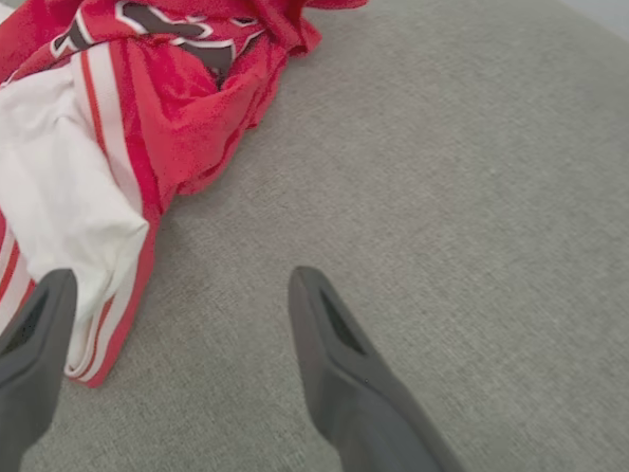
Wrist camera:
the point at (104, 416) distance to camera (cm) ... 20.5
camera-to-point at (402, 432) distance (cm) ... 7.8
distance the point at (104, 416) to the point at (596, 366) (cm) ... 19.2
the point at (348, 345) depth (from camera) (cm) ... 9.3
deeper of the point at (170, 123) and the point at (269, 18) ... point at (269, 18)
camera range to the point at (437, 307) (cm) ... 24.0
